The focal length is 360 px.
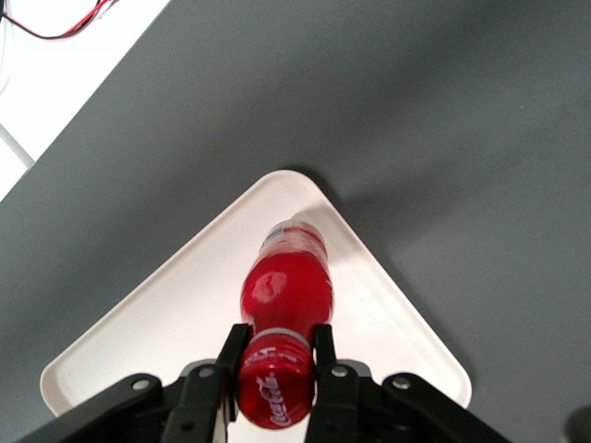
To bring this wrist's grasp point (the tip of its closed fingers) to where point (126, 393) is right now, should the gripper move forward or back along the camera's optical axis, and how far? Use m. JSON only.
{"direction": "back", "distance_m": 0.055}

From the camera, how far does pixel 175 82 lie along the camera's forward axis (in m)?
0.30

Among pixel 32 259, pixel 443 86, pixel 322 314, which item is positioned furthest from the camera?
pixel 32 259

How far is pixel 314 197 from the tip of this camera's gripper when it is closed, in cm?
16.3

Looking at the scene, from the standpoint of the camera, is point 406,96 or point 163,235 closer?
point 406,96

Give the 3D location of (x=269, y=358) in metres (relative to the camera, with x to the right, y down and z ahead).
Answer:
(-0.010, 0.043, 0.111)

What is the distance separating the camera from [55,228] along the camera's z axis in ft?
1.12

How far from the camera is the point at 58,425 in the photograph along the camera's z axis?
0.09m

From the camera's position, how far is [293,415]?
0.367 feet

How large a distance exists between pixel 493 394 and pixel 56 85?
1.551ft

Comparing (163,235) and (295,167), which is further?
(163,235)

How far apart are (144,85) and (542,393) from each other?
0.43 meters

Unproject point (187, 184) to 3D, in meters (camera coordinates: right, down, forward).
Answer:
(-0.099, -0.034, 0.315)

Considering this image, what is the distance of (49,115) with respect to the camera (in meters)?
0.33

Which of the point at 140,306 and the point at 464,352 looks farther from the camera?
the point at 140,306

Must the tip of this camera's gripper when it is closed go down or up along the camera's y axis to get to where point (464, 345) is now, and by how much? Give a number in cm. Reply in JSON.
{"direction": "down", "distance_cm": 5.1}

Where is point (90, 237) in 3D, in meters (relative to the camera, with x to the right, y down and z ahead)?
(-0.199, 0.015, 0.337)

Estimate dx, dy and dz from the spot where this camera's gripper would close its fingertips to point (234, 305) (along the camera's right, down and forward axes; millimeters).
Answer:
(-50, 22, 169)

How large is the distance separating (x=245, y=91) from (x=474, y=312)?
26.4 cm

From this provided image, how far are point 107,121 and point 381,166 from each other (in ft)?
0.80

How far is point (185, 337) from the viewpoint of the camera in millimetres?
336

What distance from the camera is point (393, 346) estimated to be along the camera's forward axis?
306mm

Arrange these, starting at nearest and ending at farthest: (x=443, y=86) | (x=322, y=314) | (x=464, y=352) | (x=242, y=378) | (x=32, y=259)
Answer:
(x=242, y=378) < (x=322, y=314) < (x=443, y=86) < (x=464, y=352) < (x=32, y=259)

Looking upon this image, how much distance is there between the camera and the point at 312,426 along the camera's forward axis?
0.08m

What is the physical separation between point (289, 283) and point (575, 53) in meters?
0.27

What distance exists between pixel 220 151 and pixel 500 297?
0.862 ft

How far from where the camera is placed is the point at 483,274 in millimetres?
288
